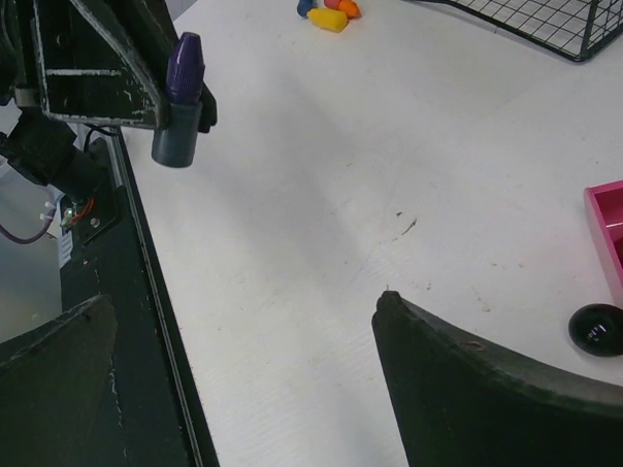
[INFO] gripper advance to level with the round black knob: 0.041 m
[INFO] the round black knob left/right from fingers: Right: 0.196 m
